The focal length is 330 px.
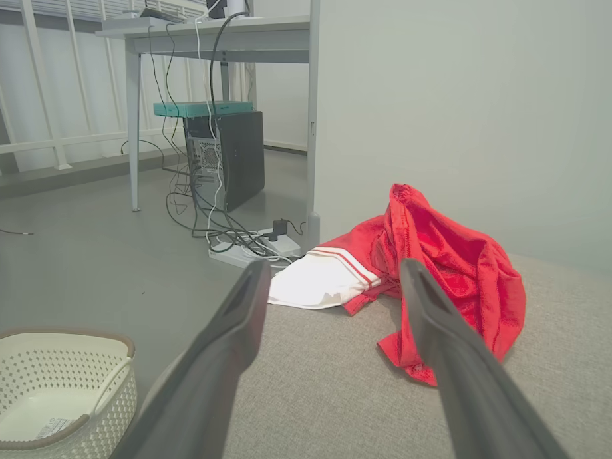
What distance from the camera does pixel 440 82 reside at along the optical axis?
0.65 metres

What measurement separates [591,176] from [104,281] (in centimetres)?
127.7

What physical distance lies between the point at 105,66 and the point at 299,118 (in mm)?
1134

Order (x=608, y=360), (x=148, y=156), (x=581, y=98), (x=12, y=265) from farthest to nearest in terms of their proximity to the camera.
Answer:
1. (x=148, y=156)
2. (x=12, y=265)
3. (x=581, y=98)
4. (x=608, y=360)

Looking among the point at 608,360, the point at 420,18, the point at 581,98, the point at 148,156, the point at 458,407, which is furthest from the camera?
the point at 148,156

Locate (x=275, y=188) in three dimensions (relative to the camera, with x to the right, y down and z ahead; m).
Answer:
(-0.160, -0.216, 1.778)

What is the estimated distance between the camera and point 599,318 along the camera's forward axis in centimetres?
31.2

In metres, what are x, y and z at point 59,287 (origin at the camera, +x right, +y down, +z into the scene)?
(-0.726, 0.172, 1.026)

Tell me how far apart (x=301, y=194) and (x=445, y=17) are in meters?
1.16

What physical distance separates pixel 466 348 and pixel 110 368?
0.74 m

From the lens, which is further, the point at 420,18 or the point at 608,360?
the point at 420,18

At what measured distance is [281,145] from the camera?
2.49m

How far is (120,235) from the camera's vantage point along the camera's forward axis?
4.319ft

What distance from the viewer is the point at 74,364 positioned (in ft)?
2.14

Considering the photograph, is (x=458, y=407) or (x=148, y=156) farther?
(x=148, y=156)

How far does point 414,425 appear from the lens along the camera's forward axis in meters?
0.23

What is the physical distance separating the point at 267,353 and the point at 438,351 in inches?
10.15

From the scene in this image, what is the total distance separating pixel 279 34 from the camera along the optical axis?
83.7 centimetres

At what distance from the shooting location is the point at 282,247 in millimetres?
1173

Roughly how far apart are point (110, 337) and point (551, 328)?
680 mm

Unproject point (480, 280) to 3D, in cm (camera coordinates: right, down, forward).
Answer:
(16.0, 4.7, 28.7)

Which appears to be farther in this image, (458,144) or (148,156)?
(148,156)

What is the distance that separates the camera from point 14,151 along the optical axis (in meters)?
1.57
